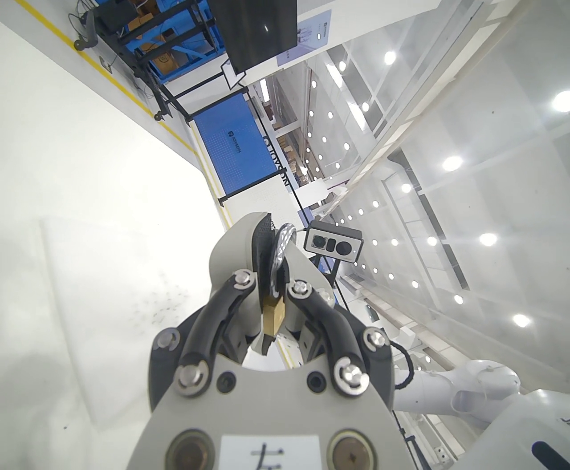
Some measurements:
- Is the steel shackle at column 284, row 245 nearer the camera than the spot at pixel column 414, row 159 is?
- Yes
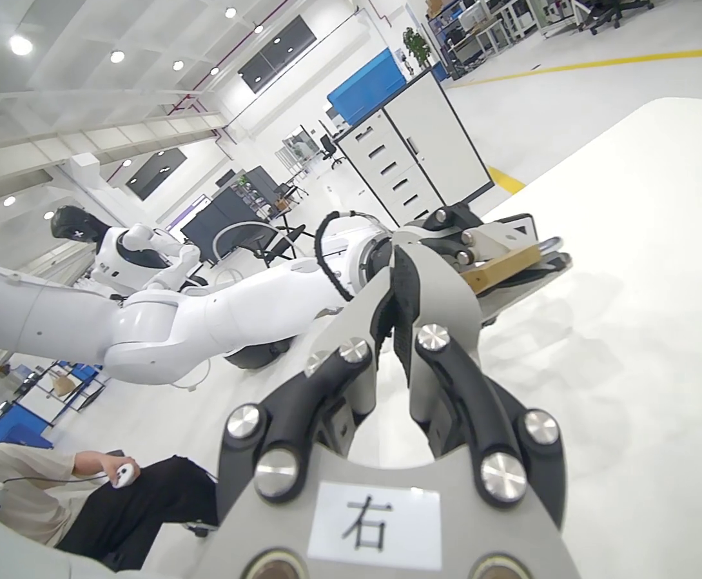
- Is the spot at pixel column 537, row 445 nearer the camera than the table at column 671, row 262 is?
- Yes
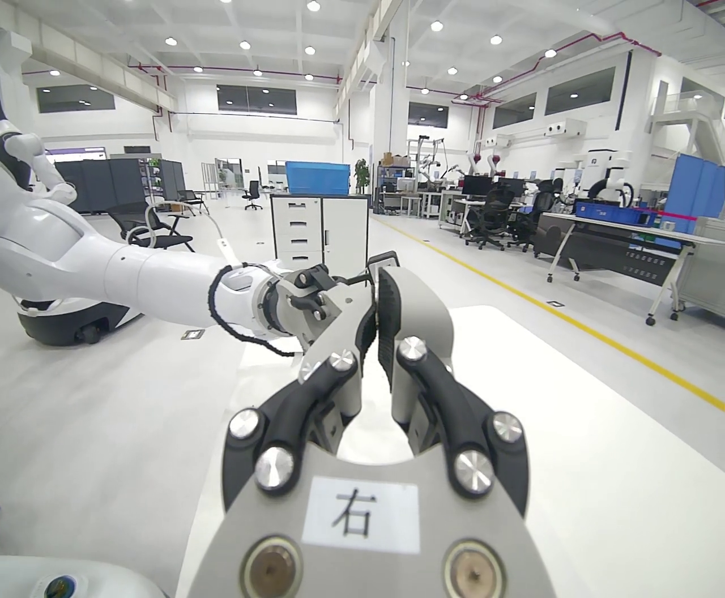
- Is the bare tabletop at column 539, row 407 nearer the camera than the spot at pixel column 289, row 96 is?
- Yes
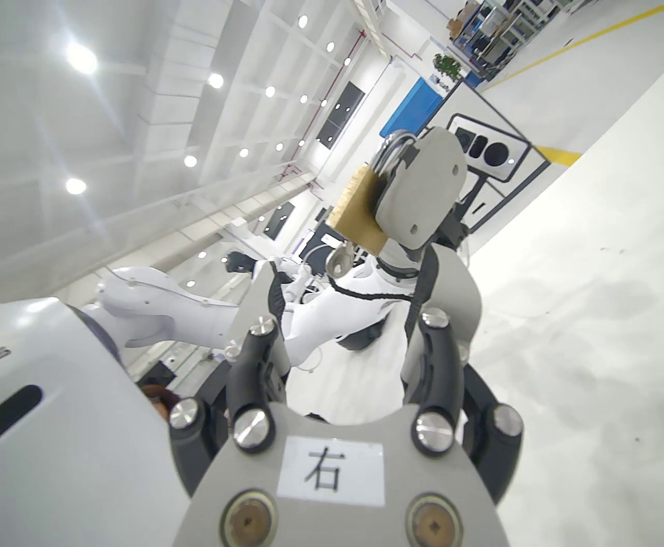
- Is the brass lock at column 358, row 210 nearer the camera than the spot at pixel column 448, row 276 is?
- No
